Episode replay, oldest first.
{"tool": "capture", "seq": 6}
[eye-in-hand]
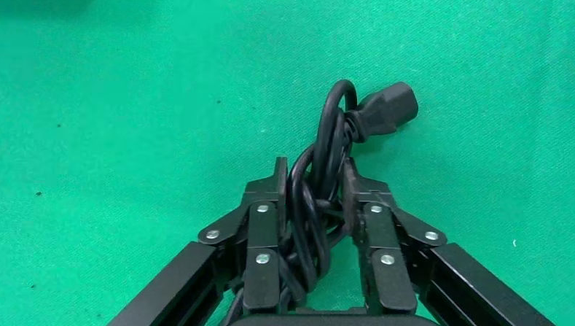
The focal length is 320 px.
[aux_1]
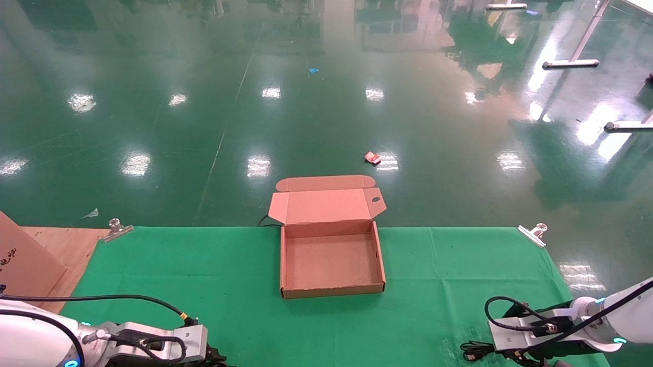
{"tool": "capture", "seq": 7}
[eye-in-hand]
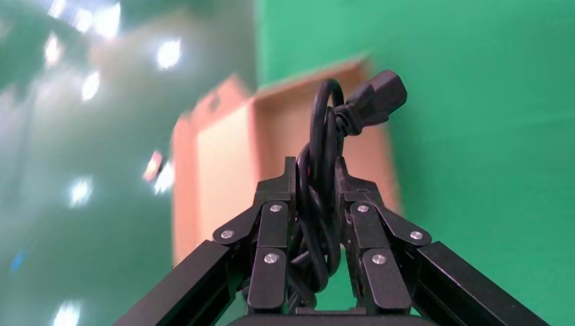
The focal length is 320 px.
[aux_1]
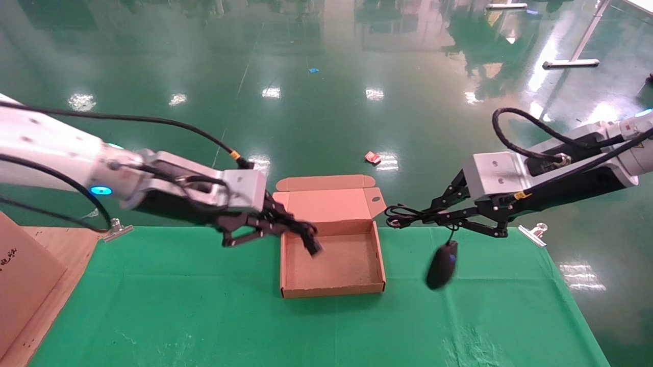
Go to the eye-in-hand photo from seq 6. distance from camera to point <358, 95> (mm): 189
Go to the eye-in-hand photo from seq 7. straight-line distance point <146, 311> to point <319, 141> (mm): 104
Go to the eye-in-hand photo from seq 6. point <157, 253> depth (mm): 191
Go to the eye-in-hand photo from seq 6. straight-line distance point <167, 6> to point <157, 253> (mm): 152
